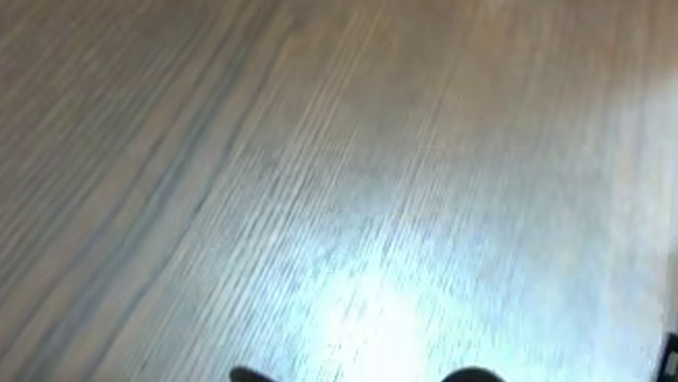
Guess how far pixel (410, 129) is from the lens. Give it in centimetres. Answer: That's 29.0 centimetres.
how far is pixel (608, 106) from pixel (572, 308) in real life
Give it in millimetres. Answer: About 153 millimetres apart.
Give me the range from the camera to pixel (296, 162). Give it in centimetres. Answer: Somewhere near 24.4 centimetres.
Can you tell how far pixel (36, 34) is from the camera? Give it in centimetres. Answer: 19.8 centimetres.
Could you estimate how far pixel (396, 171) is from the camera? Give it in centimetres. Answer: It's 27.7 centimetres away.
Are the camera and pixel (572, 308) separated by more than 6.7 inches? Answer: Yep.
